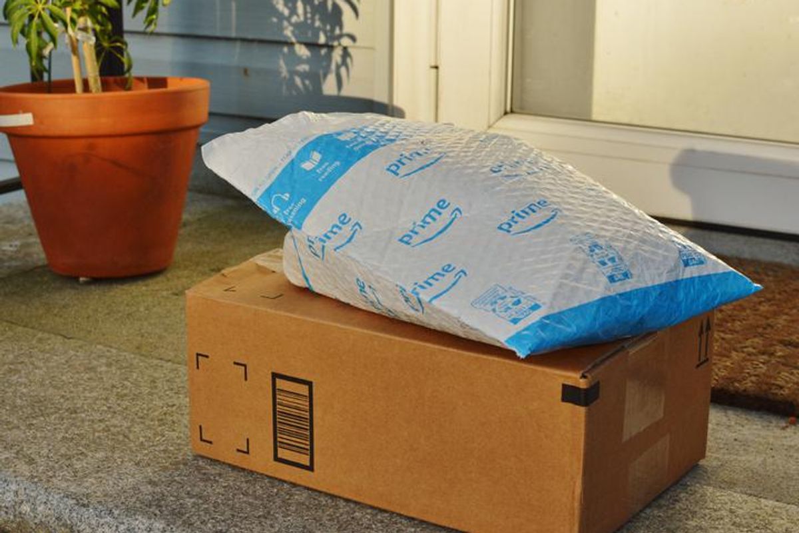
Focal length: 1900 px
How far is the barcode label on box from where the picture was taken (m)?
Estimated at 1.5 m.

How far is point (433,254) from where the picture was taken (m)?
Estimated at 1.4 m.

How far is the bubble mailer envelope from where the picture was taken (m)?
Estimated at 1.4 m.

